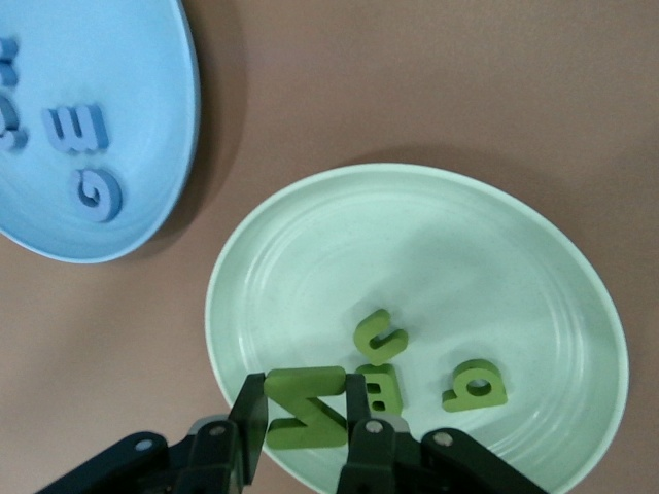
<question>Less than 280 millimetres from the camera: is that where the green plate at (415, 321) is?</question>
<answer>Yes.</answer>
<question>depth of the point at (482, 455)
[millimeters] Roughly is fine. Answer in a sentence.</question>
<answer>The estimated depth of the point at (482, 455) from the camera is 101 millimetres.</answer>
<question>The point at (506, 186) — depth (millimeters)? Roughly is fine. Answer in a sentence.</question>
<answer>The camera sees the point at (506, 186) at a depth of 174 millimetres.</answer>
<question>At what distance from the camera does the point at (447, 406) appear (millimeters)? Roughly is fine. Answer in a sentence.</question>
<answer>As far as I can tell, the point at (447, 406) is 207 millimetres from the camera.</answer>
